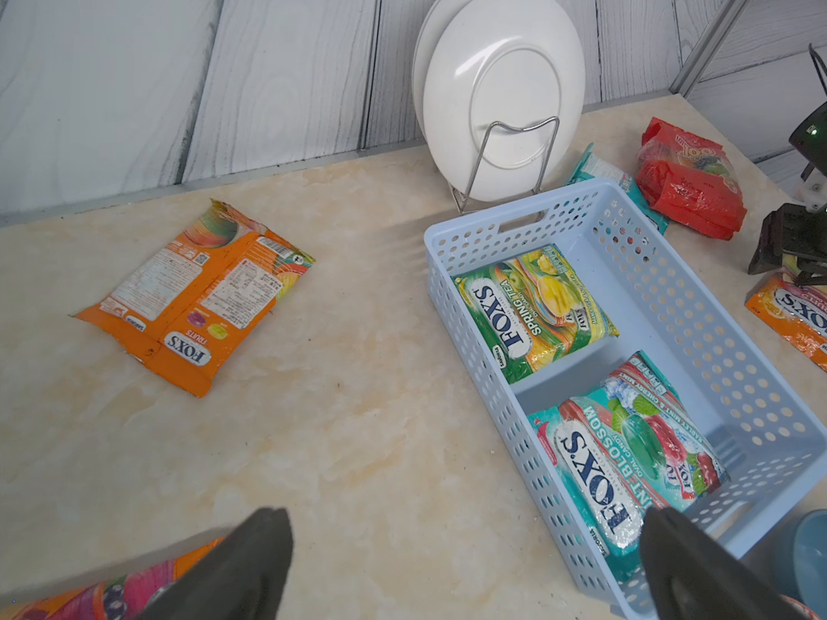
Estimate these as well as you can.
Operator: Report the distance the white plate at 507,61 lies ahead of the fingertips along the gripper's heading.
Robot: 36.5 cm
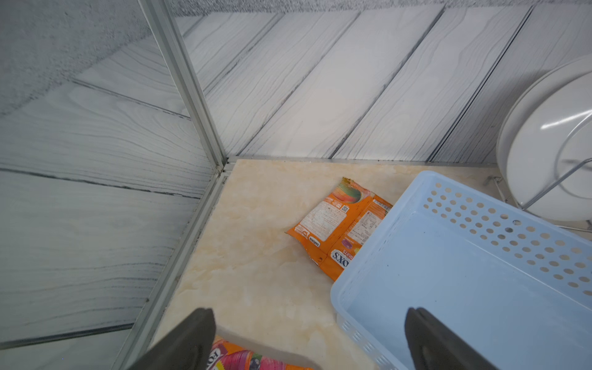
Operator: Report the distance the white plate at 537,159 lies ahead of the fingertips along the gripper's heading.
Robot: 20.3 cm
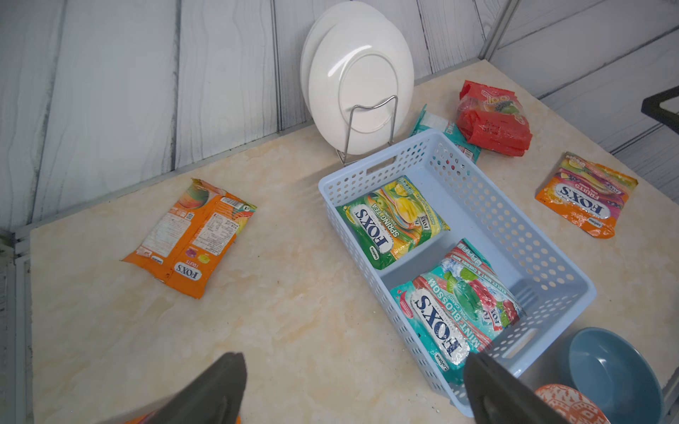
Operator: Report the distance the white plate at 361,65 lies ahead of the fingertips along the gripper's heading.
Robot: 36.0 cm
